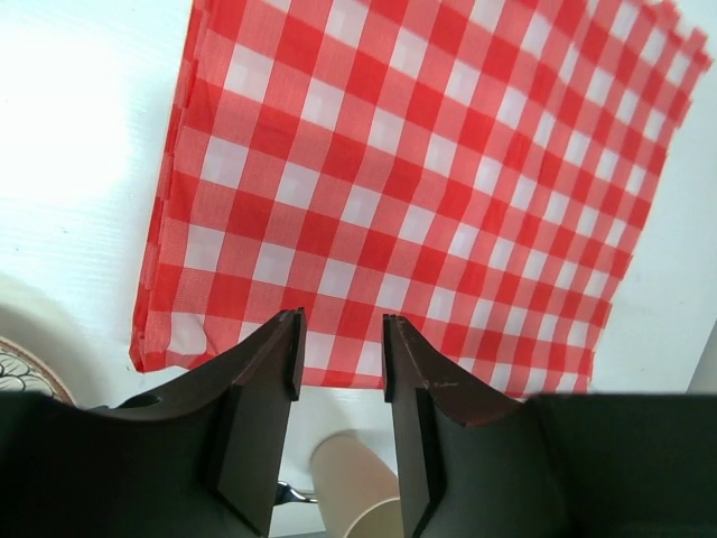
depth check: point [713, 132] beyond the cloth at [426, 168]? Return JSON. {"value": true}
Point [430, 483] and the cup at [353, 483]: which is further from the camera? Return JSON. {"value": "cup at [353, 483]"}
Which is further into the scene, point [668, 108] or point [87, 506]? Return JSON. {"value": "point [668, 108]"}
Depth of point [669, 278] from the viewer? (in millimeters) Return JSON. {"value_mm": 596}
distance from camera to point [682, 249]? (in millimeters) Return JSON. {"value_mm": 590}
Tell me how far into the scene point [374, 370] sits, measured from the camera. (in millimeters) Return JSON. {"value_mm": 412}
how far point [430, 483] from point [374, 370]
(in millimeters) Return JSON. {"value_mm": 357}
